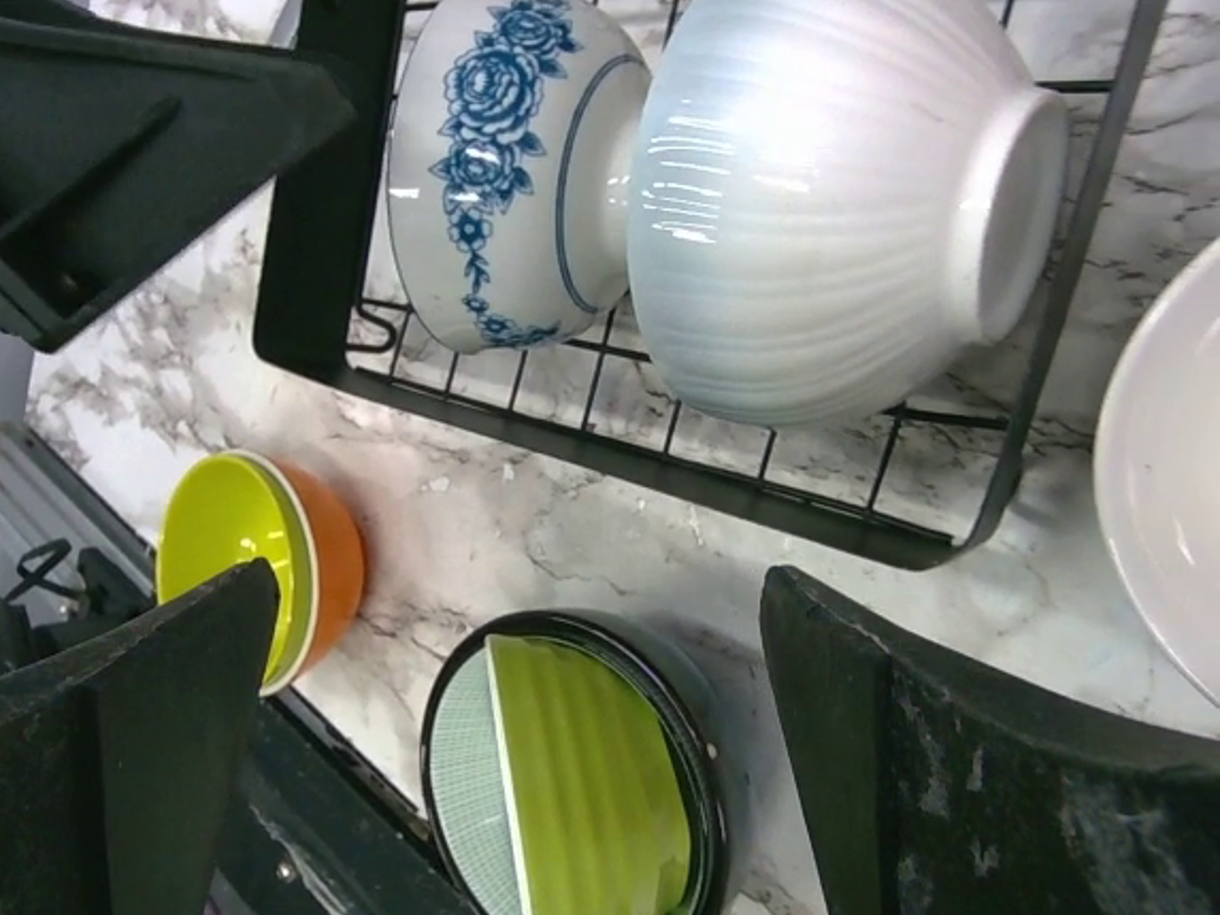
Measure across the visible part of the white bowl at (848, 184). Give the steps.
Actual span ≈ 9.7 cm
Opposite edges: (631, 192), (1061, 192)
Span in the image = 1061 - 631 = 430 px
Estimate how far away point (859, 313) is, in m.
0.178
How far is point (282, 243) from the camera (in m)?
0.341
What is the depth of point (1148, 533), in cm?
16.9
